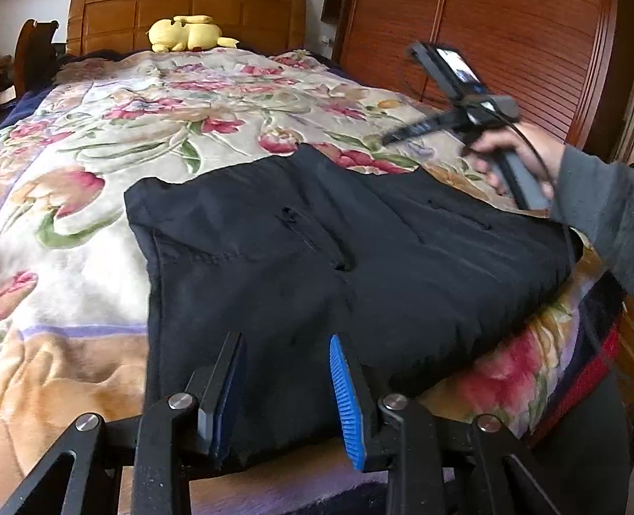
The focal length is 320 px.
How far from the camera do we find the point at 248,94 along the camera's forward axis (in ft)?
2.579

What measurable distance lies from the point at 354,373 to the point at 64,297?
0.236 m

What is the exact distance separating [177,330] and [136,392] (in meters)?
0.049

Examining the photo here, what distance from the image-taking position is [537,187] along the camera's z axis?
0.247 meters

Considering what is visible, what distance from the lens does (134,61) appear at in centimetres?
105.1

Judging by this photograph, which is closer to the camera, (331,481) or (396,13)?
(331,481)

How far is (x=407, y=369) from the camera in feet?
0.542

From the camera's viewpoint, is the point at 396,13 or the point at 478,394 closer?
the point at 478,394

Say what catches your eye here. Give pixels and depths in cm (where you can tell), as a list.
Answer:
- brown wardrobe (502, 22)
- wooden headboard (245, 12): 139.3 cm
- yellow soft toy (189, 32): 116.4 cm
- flowery blanket (90, 135): 45.4 cm

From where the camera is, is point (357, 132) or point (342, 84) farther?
point (342, 84)

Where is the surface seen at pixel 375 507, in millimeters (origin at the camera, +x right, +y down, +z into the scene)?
(34, 129, 126)

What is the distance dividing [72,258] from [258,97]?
683 mm

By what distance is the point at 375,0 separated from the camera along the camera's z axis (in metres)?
1.181

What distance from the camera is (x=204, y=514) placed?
10.0 cm

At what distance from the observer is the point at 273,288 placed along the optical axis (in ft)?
0.597

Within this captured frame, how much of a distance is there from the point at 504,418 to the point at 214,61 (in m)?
1.518

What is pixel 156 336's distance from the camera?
14.7cm

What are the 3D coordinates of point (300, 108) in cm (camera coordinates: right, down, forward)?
(-3.4, -35.9, 70.9)
